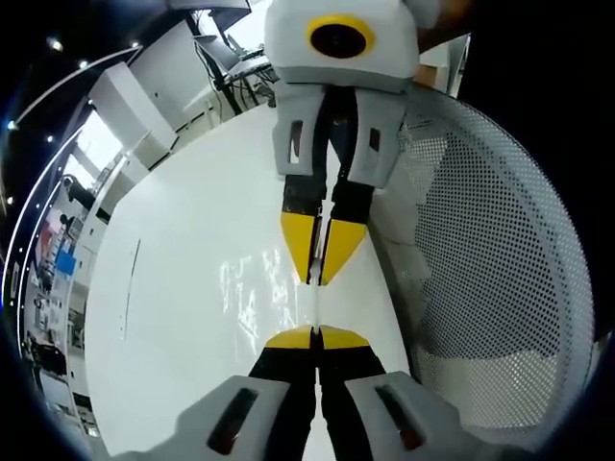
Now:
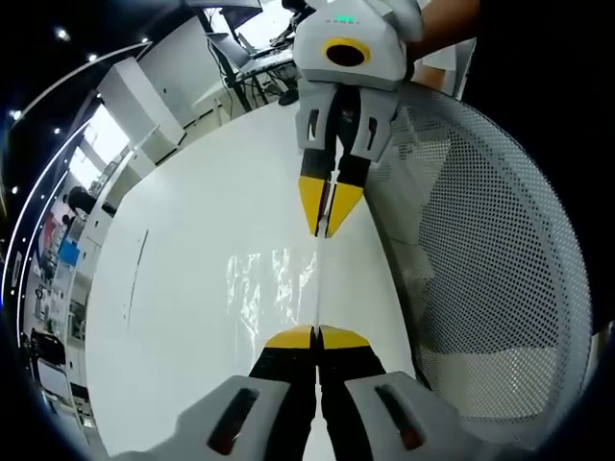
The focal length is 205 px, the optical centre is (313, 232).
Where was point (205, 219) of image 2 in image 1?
[198, 224]
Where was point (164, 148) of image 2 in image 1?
[157, 153]
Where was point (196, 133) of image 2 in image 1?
[188, 136]
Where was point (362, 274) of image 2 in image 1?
[356, 275]
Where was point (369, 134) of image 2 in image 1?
moved
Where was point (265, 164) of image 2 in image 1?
[256, 167]
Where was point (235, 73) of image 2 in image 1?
[224, 75]
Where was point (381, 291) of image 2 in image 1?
[375, 292]
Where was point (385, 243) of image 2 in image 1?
[379, 243]
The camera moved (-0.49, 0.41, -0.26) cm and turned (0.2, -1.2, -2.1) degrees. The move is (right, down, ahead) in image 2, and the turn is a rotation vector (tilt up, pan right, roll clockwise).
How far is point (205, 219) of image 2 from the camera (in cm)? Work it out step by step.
In image 1: (198, 224)
Lens distortion: too large to triangulate
Depth by eye ~ 38.6 cm
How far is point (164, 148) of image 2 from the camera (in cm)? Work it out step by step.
In image 1: (157, 153)
Lens distortion: too large to triangulate
Depth by eye ~ 274.6 cm
